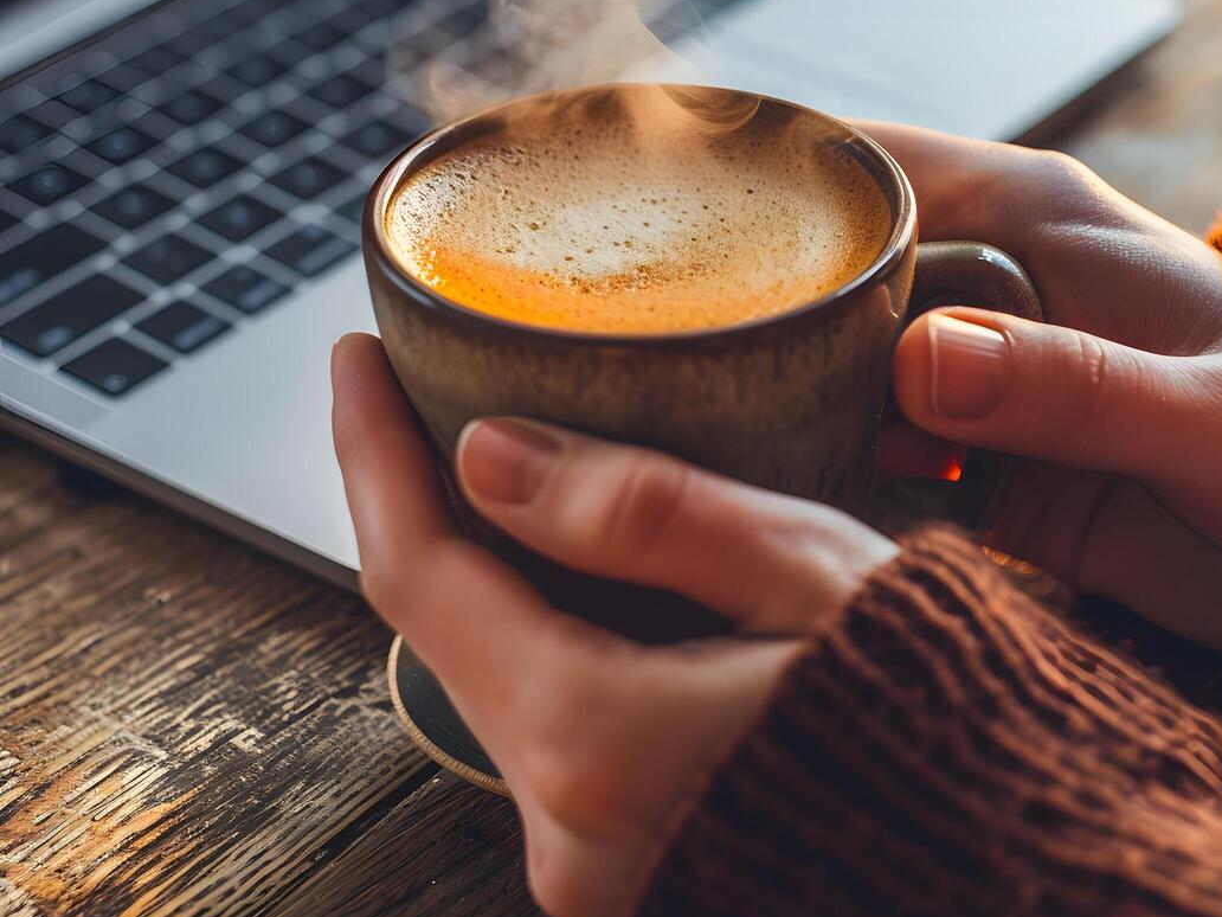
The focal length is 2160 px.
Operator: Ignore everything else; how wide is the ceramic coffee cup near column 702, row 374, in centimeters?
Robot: About 8.2 cm
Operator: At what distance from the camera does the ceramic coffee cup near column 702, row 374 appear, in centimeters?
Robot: About 31.5 cm
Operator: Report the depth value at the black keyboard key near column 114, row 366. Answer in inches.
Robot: About 16.7 in
